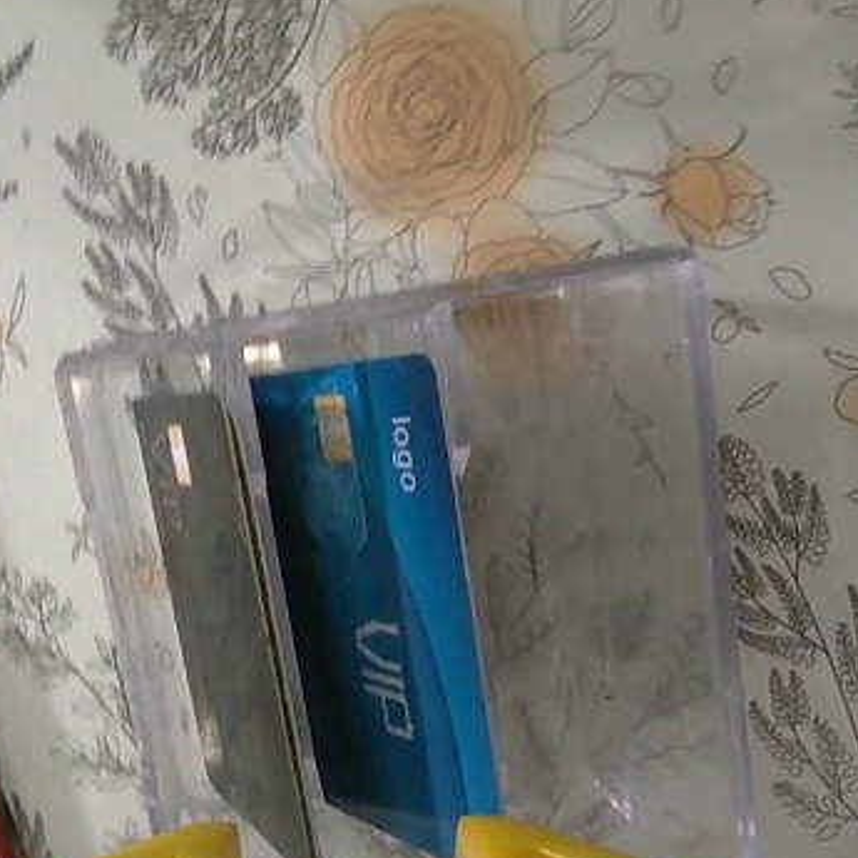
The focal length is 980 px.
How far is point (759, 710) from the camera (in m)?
0.195
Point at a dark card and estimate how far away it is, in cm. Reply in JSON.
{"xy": [230, 647], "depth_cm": 16.8}
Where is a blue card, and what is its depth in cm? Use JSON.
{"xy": [381, 598], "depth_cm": 15.2}
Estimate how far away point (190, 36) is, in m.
0.192
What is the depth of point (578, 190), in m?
0.184
